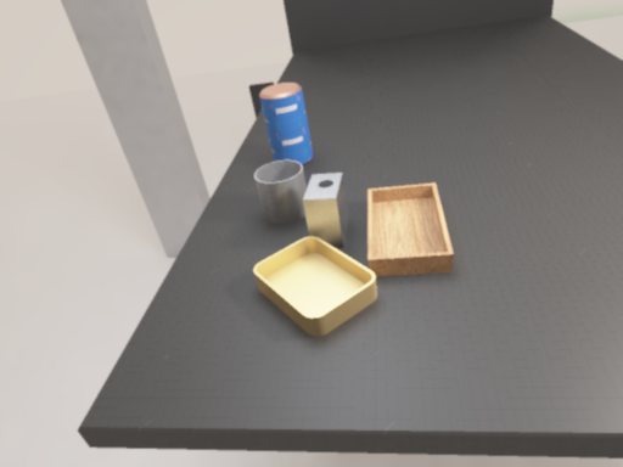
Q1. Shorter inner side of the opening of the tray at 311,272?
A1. 8.1 cm

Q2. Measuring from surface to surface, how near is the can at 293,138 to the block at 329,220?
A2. 17.2 cm

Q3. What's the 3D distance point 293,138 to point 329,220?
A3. 24.0 cm

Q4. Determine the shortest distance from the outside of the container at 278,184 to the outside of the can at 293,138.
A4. 9.8 cm

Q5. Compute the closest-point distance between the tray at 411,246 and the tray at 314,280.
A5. 1.1 cm

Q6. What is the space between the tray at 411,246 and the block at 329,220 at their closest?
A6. 2.7 cm

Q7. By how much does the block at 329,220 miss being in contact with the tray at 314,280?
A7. 0.9 cm

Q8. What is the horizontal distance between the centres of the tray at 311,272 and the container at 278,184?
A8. 17.9 cm

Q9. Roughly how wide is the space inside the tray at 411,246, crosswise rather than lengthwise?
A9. 7.8 cm

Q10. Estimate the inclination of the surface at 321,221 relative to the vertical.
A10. 0 degrees

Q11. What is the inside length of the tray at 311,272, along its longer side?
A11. 11.2 cm

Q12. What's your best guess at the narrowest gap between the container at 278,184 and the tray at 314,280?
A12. 8.0 cm

